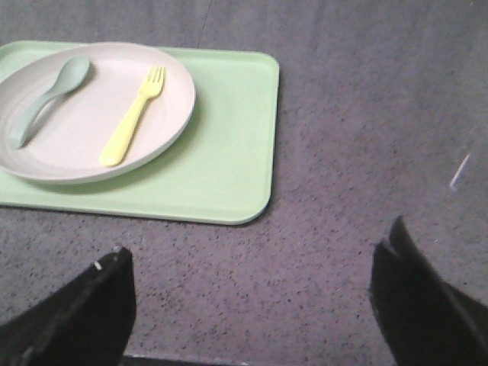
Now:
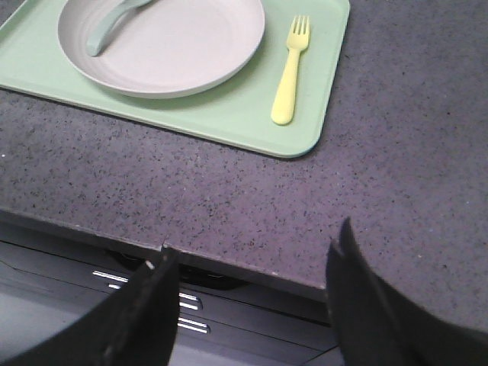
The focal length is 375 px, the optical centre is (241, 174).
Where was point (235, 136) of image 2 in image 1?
[182, 210]
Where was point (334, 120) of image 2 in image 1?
[283, 176]
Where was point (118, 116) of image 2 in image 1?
[47, 209]
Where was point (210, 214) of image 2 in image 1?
[162, 304]
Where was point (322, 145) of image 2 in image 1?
[275, 203]
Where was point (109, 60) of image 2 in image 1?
[35, 150]
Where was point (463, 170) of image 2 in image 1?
[422, 207]
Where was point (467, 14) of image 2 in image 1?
[391, 57]
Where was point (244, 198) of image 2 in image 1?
[199, 278]
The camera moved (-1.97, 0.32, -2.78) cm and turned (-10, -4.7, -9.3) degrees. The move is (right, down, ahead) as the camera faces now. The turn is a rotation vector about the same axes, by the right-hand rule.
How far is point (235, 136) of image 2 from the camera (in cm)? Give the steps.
In image 1: (182, 210)
Lens distortion: small
With the camera's turn undone = (182, 210) rotated by (10, 4.7, 9.3) degrees = (213, 137)
Shift in x = 213 - 235 = -22 px
Pixels from centre = 213 - 241 = -28 px
Depth = (focal length · move right - pixels from centre · move ahead) / shift = (375 · (-1.97) - (-28) · (-2.78)) / (-22) = (-738.75 - 77.84) / (-22) = -816.59 / (-22) = 37.1 cm
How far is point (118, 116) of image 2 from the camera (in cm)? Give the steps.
In image 1: (47, 209)
Lens distortion: small
With the camera's turn undone = (47, 209) rotated by (10, 4.7, 9.3) degrees = (86, 115)
Shift in x = 86 - 118 = -32 px
Pixels from centre = 86 - 241 = -155 px
Depth = (focal length · move right - pixels from centre · move ahead) / shift = (375 · (-1.97) - (-155) · (-2.78)) / (-32) = (-738.75 - 430.9) / (-32) = -1169.65 / (-32) = 36.6 cm
